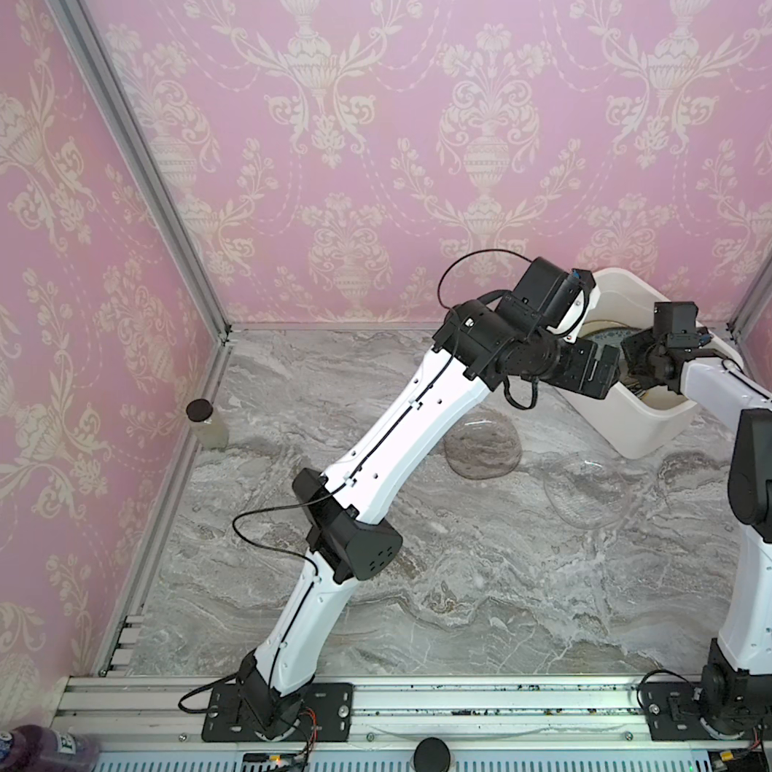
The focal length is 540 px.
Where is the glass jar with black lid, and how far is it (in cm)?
(213, 432), 98.0 cm
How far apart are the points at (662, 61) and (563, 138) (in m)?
0.182
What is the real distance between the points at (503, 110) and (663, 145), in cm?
28.8
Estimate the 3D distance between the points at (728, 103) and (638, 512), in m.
0.698
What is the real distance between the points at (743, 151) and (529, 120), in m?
0.388
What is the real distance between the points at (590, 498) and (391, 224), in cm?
64.2
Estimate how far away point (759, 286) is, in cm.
116.2
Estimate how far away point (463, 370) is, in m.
0.519
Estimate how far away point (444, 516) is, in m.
0.948
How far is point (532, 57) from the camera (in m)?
0.837
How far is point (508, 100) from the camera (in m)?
0.886
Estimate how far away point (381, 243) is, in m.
1.104
